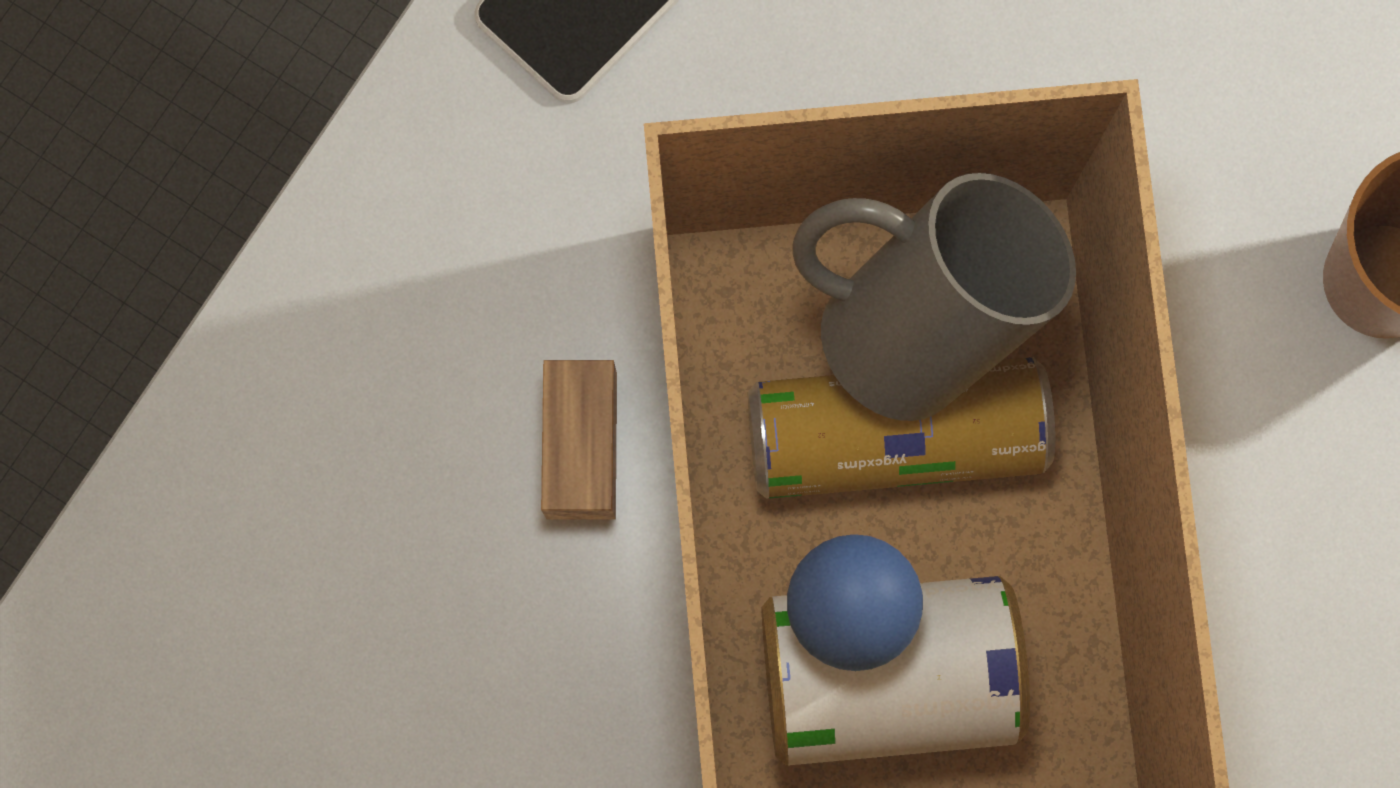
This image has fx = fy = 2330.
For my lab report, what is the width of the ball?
2.2 inches
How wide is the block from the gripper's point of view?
1.3 inches
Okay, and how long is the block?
2.8 inches
